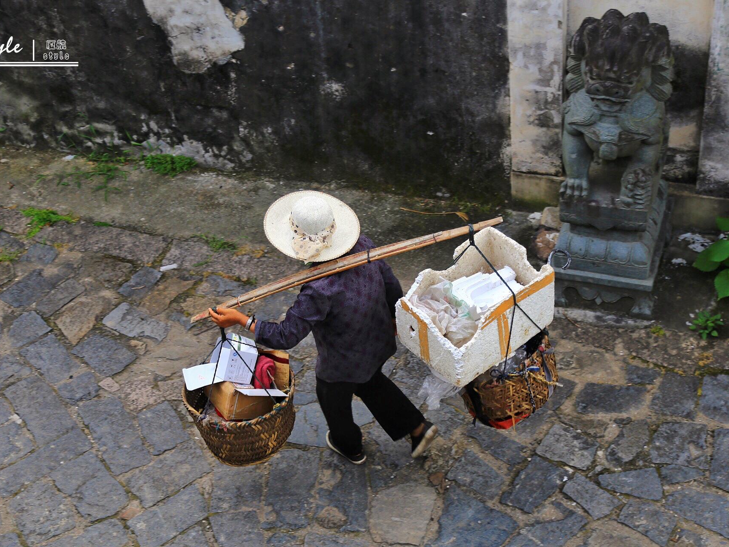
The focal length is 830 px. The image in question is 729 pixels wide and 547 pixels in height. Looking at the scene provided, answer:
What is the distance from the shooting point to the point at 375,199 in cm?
639

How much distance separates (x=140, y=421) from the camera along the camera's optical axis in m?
4.72

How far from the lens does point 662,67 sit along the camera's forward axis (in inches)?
178

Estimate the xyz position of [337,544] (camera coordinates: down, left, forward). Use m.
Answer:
(1.30, 0.13, 3.99)

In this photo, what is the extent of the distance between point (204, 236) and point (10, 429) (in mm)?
2027

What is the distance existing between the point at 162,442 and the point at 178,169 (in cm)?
295

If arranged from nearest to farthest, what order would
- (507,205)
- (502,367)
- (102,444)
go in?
1. (502,367)
2. (102,444)
3. (507,205)

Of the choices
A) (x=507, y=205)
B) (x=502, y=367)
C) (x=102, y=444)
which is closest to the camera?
(x=502, y=367)

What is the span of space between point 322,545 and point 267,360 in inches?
36.4

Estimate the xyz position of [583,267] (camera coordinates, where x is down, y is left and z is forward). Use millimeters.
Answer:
(-38, -1341, 5101)

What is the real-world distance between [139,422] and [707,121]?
3.84m

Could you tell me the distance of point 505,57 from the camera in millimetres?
5555

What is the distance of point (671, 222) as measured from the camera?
563 cm

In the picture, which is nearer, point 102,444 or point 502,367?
point 502,367

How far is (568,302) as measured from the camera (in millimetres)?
5226

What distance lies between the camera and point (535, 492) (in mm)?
4097

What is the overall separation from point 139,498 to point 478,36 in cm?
358

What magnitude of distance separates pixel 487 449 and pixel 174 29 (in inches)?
158

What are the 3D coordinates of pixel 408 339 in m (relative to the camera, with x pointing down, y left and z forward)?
(0.29, -0.19, 3.70)

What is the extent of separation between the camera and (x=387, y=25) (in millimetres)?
5755

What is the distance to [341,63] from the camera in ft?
19.8

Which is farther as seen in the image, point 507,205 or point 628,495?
point 507,205
